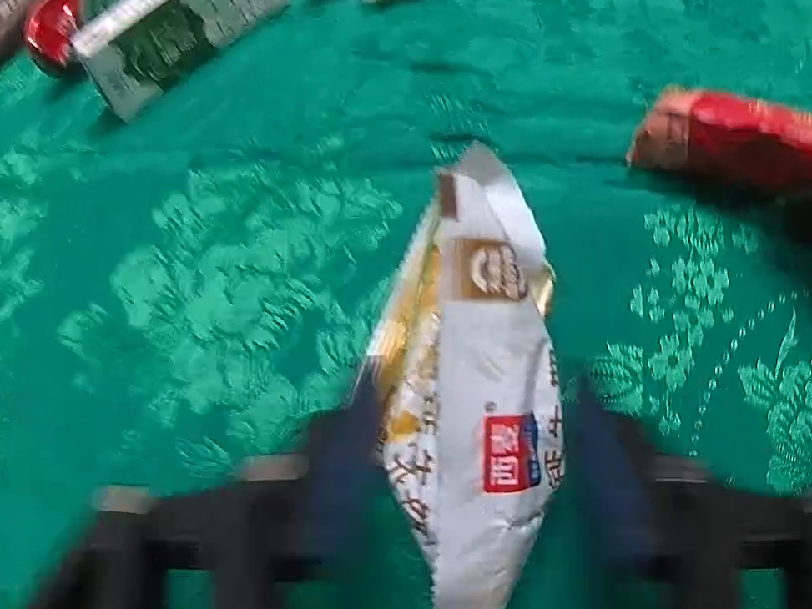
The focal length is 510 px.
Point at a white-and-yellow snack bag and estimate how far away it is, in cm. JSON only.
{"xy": [473, 408], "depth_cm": 8.8}
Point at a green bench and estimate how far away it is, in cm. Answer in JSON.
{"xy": [231, 258], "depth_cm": 16.1}
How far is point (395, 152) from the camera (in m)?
0.182
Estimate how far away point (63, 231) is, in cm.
17.5
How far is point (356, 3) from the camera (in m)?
0.249
